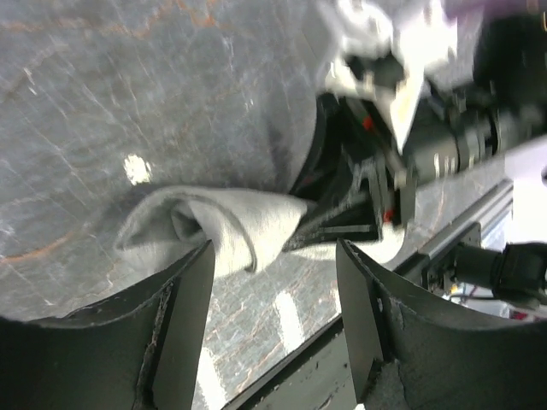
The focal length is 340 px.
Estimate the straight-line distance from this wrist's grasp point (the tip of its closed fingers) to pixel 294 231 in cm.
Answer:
10.1

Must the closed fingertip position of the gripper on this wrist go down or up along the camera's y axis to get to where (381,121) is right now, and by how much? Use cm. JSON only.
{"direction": "up", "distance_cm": 6.6}

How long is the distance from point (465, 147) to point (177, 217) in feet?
0.628

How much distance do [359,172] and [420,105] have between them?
0.231 feet

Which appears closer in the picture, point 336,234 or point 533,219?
point 336,234

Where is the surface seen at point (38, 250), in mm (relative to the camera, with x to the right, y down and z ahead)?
(-134, 25, 185)

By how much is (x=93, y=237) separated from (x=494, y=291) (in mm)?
517

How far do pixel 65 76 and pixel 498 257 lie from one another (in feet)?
1.838

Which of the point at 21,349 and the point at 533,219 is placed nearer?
the point at 21,349

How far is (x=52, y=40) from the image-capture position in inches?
7.02

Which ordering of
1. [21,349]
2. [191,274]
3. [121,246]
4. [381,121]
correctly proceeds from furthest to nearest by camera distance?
[121,246] > [381,121] > [191,274] > [21,349]

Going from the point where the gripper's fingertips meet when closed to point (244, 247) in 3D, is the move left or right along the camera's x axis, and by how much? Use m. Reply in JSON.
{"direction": "left", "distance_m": 0.020}

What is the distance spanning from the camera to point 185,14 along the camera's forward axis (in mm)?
222

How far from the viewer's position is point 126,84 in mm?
204

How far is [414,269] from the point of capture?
468 millimetres

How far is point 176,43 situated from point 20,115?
10.2 centimetres

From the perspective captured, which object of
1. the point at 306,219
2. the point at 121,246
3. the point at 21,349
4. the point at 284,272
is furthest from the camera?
the point at 284,272

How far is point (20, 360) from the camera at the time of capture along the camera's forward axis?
0.043 m

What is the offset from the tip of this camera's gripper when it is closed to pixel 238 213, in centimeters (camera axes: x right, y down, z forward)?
(-2.4, -1.4, 6.5)

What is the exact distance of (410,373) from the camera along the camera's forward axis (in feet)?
0.215

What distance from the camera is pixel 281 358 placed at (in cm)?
32.2

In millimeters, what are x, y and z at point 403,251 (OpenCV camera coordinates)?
(169, 61, 450)

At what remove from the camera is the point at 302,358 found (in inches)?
13.52

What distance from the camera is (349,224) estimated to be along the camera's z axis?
243 mm

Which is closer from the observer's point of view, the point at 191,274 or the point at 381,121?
the point at 191,274

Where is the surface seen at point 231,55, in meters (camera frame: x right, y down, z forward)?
(-0.035, -0.112, 0.248)
